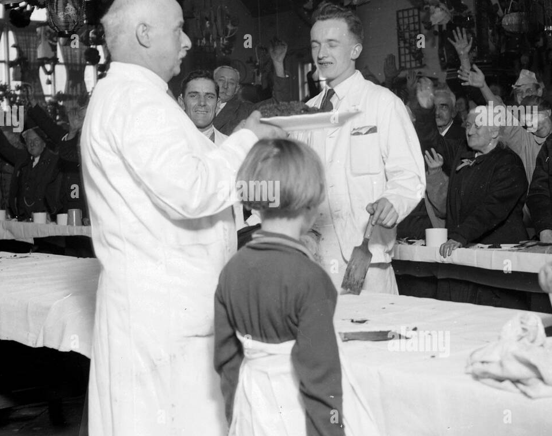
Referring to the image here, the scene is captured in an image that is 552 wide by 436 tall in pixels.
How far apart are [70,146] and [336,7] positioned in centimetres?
484

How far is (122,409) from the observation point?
2.19 metres

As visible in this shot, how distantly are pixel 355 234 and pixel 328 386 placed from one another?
67.3 inches

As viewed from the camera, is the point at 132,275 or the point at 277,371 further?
the point at 132,275

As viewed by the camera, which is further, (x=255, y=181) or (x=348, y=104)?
(x=348, y=104)

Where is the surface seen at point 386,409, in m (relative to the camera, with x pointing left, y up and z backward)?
(-0.26, -0.45, -1.93)

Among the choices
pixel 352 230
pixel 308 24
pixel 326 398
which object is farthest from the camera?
pixel 308 24

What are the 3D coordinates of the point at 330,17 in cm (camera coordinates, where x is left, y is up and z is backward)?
(-22, 80, -327)

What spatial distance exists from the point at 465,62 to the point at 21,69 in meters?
9.09

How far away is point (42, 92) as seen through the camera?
14.9 metres

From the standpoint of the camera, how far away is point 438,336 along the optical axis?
217 cm

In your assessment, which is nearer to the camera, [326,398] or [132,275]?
[326,398]

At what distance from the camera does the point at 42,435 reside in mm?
4121

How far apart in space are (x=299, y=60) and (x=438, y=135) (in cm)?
732

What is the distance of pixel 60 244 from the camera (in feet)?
20.8

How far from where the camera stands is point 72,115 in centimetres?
772

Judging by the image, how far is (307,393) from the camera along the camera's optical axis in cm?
174

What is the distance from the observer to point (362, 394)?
6.03 feet

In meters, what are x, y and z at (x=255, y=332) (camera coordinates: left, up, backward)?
(0.05, -0.26, -1.83)

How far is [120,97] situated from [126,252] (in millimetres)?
410

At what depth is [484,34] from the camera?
376 inches

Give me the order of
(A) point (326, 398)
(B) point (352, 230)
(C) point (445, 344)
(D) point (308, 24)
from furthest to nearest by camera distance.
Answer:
(D) point (308, 24), (B) point (352, 230), (C) point (445, 344), (A) point (326, 398)

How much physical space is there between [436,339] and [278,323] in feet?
1.79
